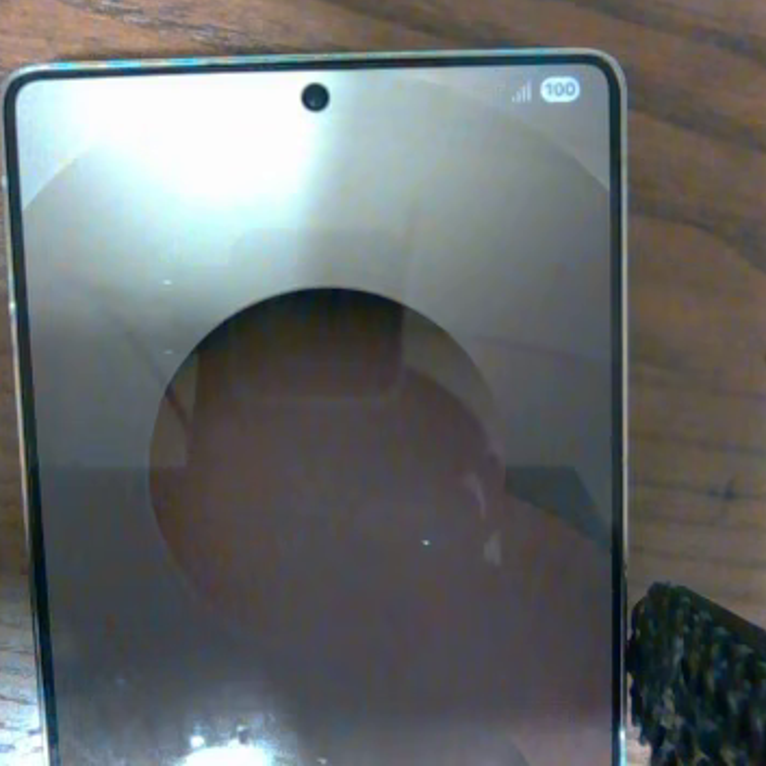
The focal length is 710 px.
What is the lateral distance, with direction, from the gripper tips to the phone at pixel x=315, y=419? Answer in inches.

right by 0.1 in

At what distance from the camera does the phone at pixel x=315, y=419 appear? Answer in inches.

3.6 in

